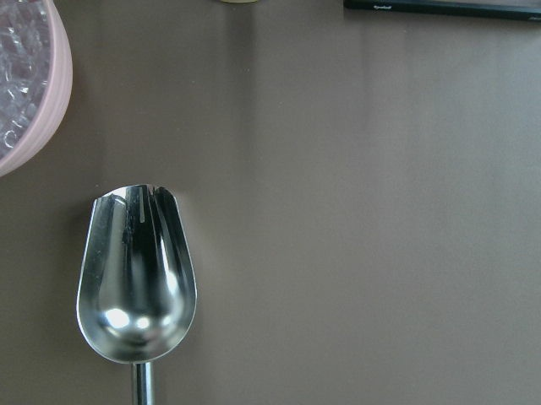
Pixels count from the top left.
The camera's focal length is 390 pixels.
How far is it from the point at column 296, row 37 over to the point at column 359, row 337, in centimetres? 29.4 cm
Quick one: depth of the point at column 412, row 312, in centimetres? 38.2 cm
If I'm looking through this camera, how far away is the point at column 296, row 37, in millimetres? 369 mm
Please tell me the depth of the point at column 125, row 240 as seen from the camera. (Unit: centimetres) 34.6 cm
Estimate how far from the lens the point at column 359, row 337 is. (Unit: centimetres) 38.0 cm
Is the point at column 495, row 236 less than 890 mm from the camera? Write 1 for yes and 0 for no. 1
